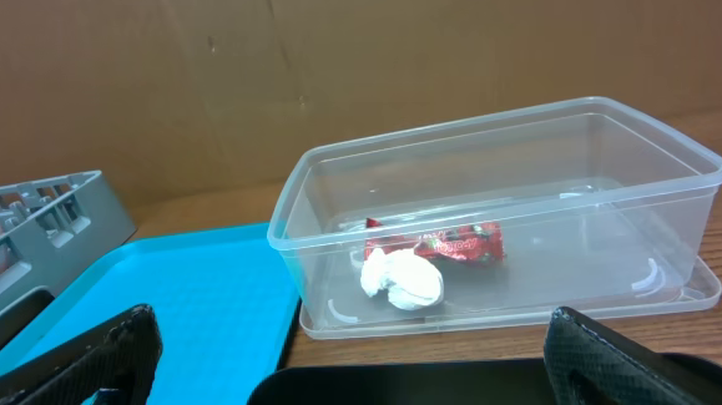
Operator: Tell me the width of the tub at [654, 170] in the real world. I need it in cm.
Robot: about 29.7 centimetres
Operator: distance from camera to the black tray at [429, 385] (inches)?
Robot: about 9.8 inches
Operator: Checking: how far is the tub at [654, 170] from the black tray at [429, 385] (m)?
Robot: about 0.253 metres
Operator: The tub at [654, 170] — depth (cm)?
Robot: about 32.7 centimetres
